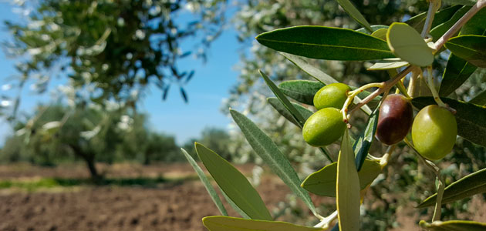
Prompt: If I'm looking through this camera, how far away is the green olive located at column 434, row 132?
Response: 192 mm

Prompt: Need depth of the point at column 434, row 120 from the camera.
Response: 193 mm

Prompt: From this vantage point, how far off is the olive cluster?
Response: 202 mm

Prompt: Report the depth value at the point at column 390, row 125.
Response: 203 mm

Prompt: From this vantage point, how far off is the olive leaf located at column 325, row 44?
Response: 208 mm

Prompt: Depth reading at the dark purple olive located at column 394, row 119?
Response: 202 mm

